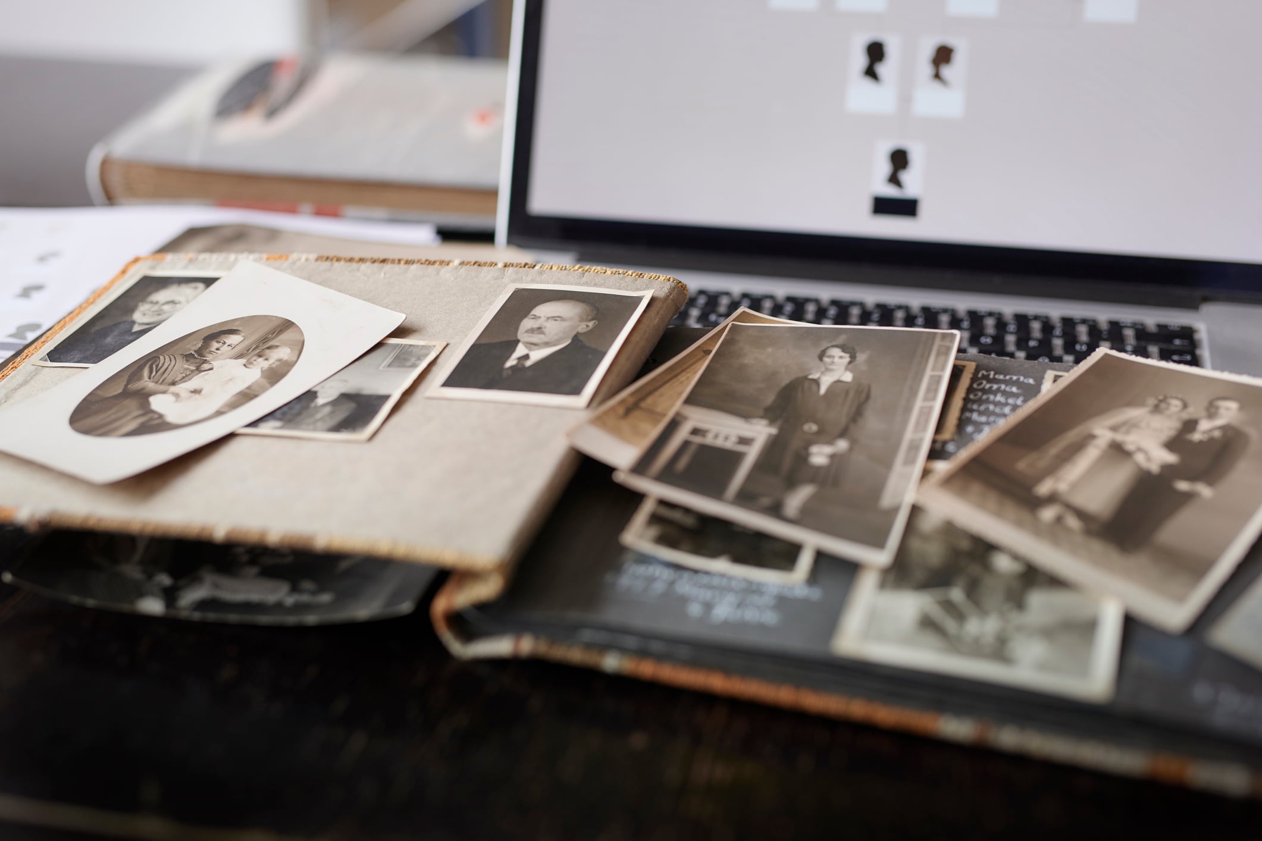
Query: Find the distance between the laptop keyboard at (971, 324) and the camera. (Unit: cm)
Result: 46.8 cm
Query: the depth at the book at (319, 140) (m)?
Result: 0.651 m
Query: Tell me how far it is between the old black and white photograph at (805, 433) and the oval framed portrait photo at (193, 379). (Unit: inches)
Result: 7.7 in
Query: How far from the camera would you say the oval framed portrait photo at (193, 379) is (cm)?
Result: 37.1 cm
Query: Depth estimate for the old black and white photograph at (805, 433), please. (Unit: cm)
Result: 34.7 cm
